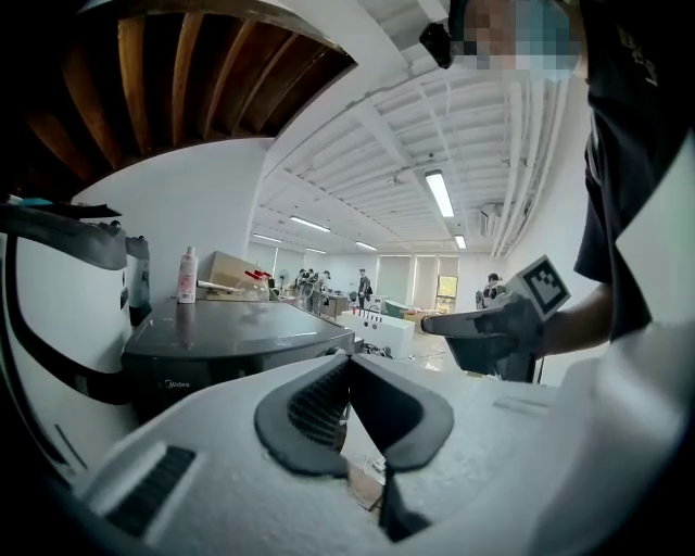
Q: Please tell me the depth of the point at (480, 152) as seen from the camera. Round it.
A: approximately 133 cm
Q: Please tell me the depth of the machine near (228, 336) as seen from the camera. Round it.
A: approximately 33 cm
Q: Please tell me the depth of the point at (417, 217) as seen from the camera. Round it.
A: approximately 351 cm
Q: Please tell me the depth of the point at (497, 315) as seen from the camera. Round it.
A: approximately 14 cm
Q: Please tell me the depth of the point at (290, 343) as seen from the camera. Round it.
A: approximately 36 cm
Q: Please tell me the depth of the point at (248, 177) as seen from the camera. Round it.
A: approximately 142 cm
